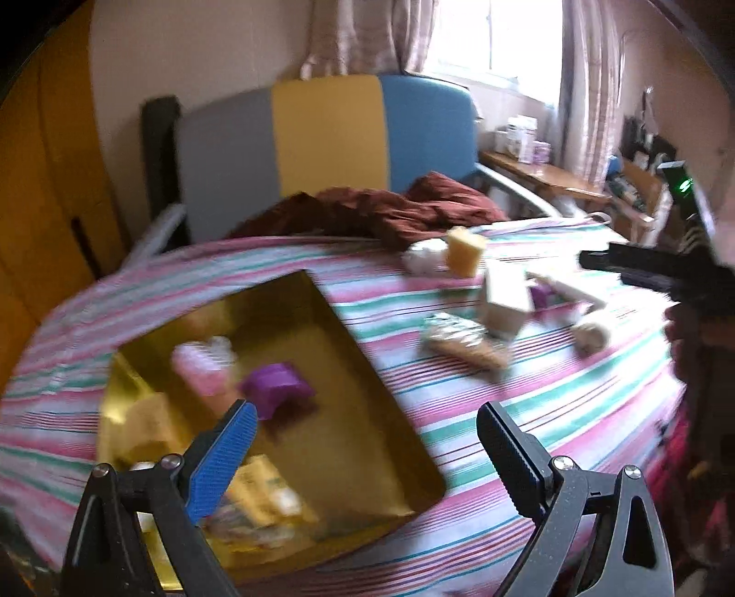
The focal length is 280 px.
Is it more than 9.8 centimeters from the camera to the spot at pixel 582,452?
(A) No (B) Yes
B
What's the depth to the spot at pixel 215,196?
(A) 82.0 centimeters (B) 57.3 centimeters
A
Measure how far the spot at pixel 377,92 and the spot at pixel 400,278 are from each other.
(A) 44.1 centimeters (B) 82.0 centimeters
B
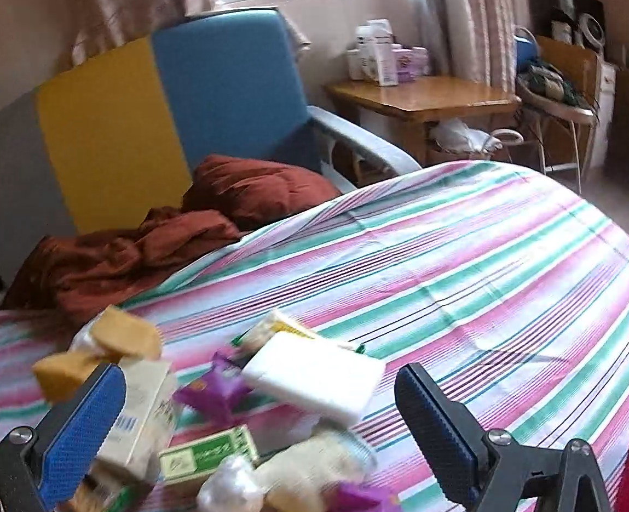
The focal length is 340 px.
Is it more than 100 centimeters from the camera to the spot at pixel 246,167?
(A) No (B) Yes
A
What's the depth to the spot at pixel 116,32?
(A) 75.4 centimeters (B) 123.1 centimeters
A
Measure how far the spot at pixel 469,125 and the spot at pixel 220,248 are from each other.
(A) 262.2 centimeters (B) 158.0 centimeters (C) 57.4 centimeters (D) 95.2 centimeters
D
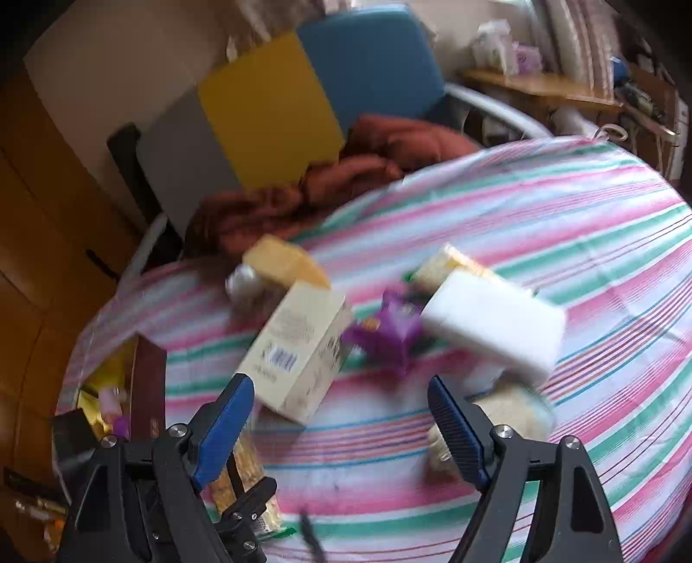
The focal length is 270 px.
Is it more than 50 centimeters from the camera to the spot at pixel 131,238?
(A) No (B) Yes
B
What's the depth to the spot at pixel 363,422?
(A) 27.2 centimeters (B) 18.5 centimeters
B
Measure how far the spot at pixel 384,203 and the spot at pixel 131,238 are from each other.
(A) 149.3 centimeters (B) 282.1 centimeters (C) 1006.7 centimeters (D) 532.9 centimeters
A
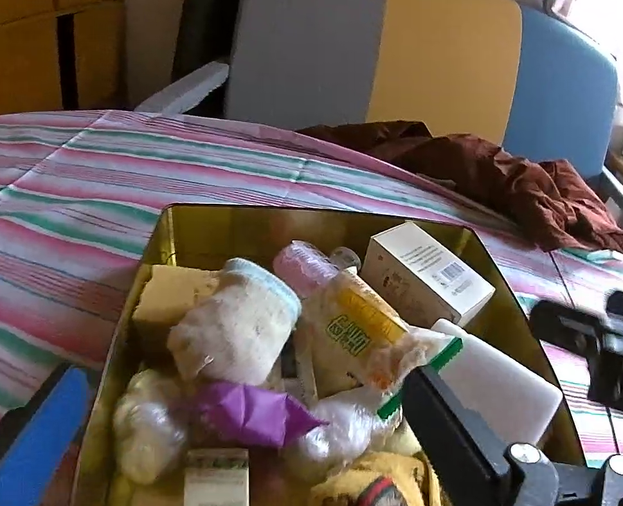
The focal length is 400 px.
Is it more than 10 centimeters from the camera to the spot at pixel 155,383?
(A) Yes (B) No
A
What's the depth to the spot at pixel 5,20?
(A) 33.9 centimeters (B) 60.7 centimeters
B
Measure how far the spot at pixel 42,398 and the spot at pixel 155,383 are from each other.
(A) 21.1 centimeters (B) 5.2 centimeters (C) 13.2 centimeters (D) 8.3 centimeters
C
